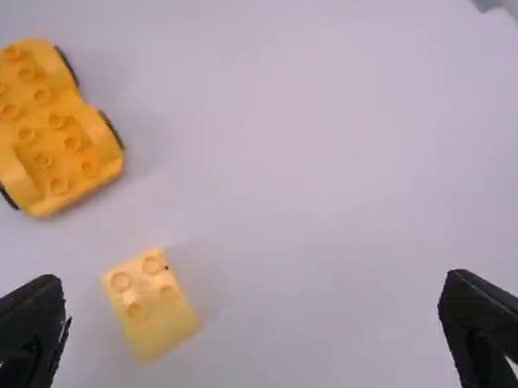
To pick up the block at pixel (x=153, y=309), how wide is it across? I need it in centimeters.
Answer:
3.2 centimeters.
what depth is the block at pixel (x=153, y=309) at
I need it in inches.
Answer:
7.6 inches.
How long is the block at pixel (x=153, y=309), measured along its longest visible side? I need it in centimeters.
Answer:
4.8 centimeters.
